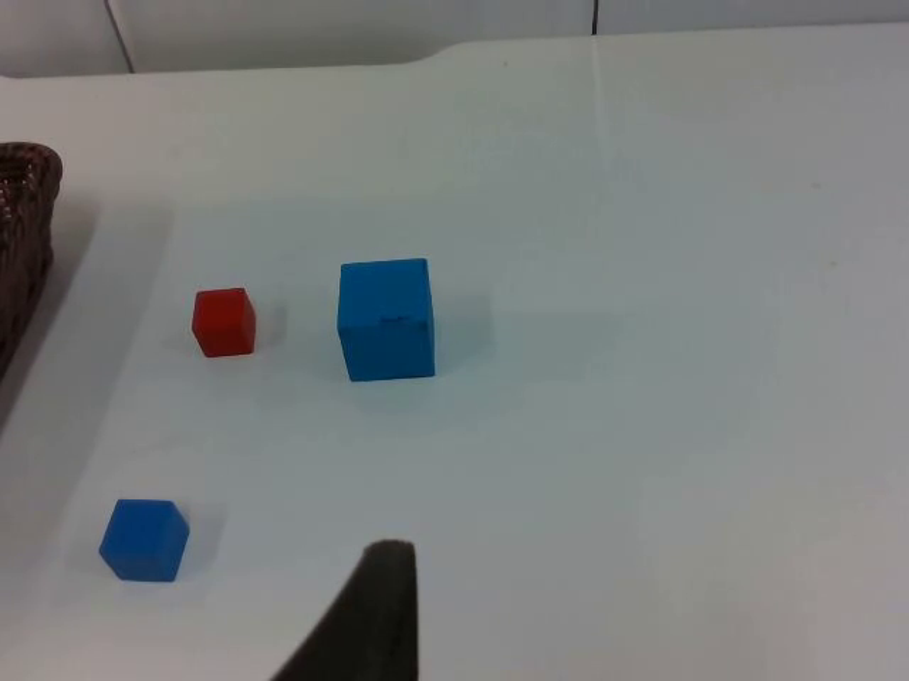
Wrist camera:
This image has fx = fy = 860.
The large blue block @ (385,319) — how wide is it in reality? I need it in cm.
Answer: About 5.2 centimeters.
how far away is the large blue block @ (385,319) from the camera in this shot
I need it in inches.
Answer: About 18.3 inches.
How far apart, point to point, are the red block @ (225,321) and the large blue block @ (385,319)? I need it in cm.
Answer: About 10.2 centimeters.
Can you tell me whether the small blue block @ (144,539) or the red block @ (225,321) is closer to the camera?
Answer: The small blue block.
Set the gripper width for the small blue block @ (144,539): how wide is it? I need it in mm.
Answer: About 40 millimeters.
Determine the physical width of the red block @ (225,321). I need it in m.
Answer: About 0.038 meters.
